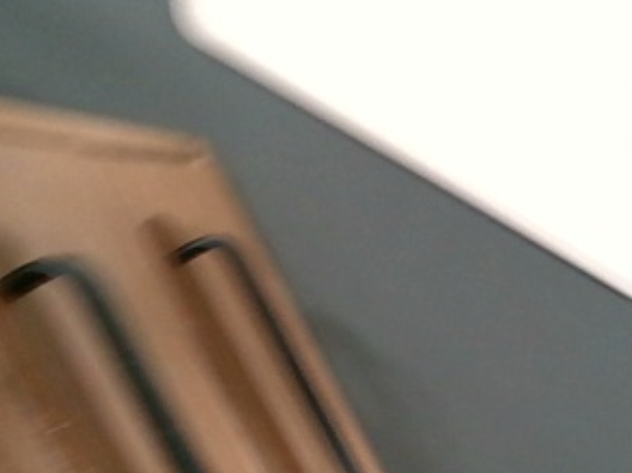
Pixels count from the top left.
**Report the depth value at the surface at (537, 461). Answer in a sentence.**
The camera's distance to the surface at (537, 461) comes out to 52.1 cm.

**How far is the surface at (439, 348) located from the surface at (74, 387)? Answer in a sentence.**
As the crow flies, the surface at (439, 348) to the surface at (74, 387) is 28.5 cm.

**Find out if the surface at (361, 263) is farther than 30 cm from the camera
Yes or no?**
yes

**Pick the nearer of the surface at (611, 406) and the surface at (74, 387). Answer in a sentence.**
Between the surface at (611, 406) and the surface at (74, 387), the one that comes first in depth is the surface at (74, 387).

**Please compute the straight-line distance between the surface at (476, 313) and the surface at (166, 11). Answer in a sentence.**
A string stretched from the surface at (476, 313) to the surface at (166, 11) would measure 28.2 cm.

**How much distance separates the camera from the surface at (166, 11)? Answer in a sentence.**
Measured from the camera, the surface at (166, 11) is 57.1 cm away.

